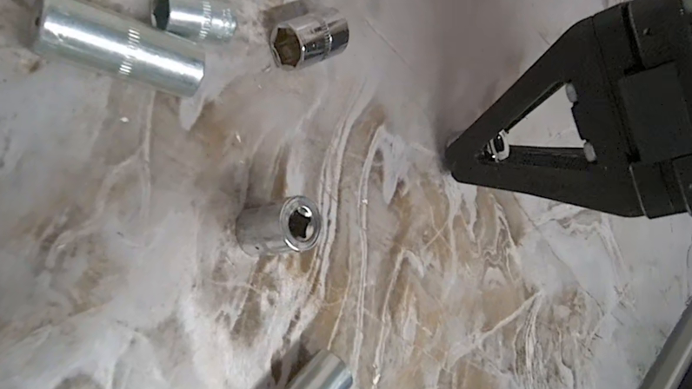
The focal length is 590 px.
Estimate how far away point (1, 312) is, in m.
0.151
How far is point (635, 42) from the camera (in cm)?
18.8
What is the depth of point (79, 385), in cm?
16.2
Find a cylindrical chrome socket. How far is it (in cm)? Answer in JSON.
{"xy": [89, 37], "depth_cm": 15.7}
